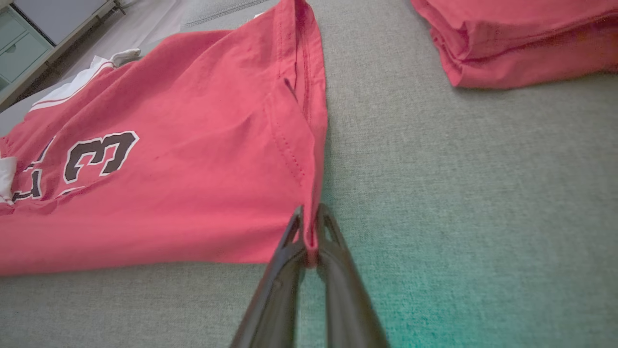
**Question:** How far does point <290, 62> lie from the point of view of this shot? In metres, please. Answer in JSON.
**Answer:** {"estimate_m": 0.186}

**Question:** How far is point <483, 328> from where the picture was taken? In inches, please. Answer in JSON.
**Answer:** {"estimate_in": 3.6}

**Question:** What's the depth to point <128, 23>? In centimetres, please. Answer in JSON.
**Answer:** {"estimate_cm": 202.0}

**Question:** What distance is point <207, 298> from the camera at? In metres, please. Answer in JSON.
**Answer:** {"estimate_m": 0.125}

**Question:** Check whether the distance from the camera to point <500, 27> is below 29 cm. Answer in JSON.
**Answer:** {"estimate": true}

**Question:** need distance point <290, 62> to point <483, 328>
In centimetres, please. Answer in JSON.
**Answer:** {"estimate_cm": 20.1}

